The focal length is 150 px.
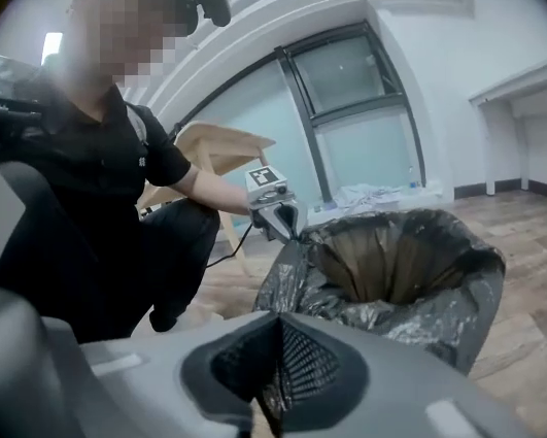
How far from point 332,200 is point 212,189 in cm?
123.3

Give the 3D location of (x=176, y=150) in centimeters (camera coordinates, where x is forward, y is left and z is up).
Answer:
(39.6, 27.8, 20.0)

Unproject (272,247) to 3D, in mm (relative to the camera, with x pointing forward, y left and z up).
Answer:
(1084, 8, -204)

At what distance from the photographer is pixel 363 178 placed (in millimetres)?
1327

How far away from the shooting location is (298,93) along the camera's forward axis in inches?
50.69

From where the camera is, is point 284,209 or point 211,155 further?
point 211,155

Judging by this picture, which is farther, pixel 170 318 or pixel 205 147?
pixel 205 147

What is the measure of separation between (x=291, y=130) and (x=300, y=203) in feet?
4.758

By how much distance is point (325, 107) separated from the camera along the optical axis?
136.3cm

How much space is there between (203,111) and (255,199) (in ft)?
7.476

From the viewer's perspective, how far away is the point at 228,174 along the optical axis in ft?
6.349

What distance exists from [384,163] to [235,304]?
159.1cm

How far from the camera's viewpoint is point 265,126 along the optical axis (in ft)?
5.170

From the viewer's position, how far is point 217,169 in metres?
1.200

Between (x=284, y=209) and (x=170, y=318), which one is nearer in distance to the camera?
(x=284, y=209)

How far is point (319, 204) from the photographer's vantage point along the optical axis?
1466mm

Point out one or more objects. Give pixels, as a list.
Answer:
- wastebasket (392, 256)

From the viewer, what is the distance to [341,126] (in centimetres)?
127.3
